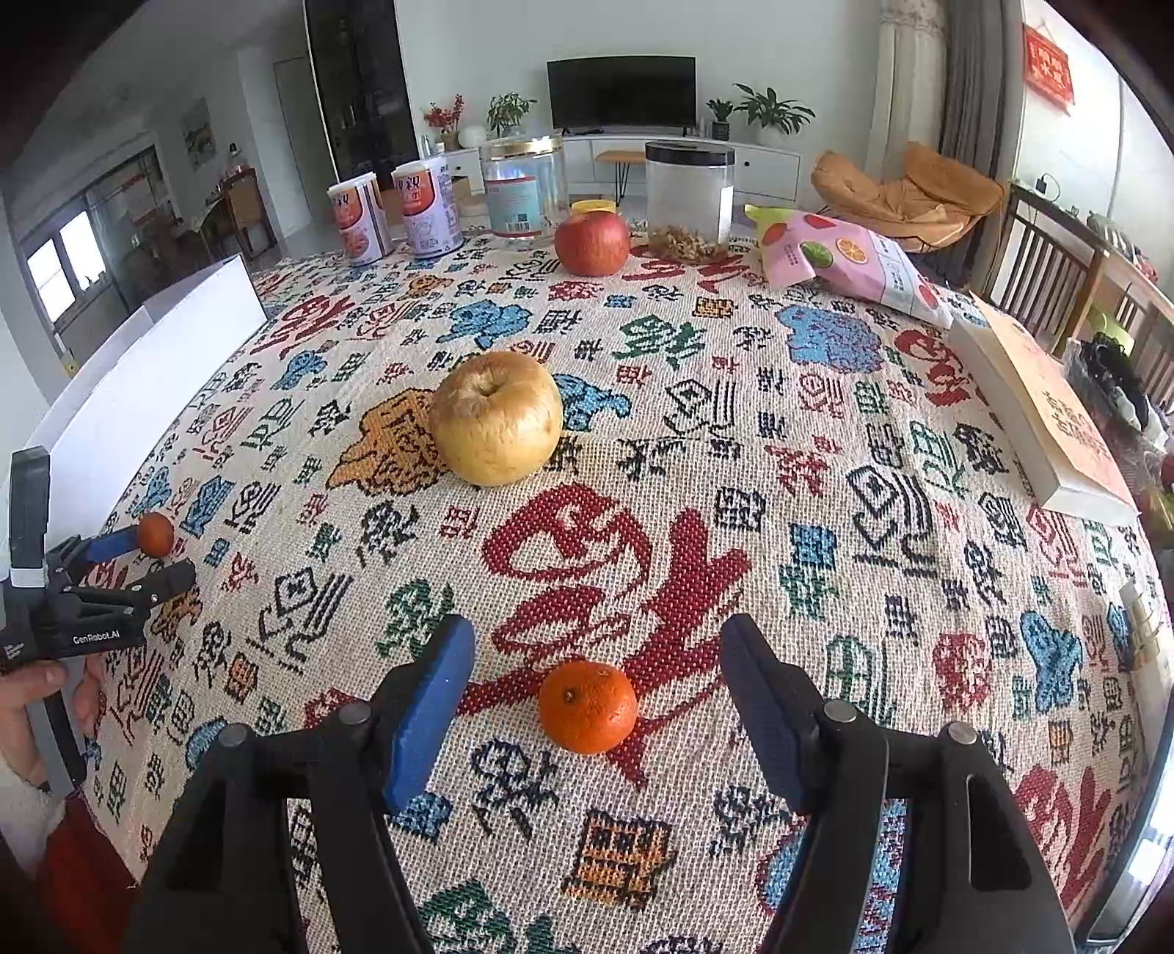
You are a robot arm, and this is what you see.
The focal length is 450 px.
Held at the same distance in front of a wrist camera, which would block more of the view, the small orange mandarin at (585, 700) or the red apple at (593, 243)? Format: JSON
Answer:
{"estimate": "the red apple"}
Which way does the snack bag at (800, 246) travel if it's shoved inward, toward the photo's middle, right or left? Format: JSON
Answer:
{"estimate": "left"}
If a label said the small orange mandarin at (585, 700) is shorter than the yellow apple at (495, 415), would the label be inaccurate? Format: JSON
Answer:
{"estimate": "no"}
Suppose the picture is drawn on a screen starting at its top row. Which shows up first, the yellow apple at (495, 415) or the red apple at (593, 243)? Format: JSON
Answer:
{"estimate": "the red apple"}
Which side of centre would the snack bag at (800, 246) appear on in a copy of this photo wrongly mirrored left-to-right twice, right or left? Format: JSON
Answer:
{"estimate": "right"}
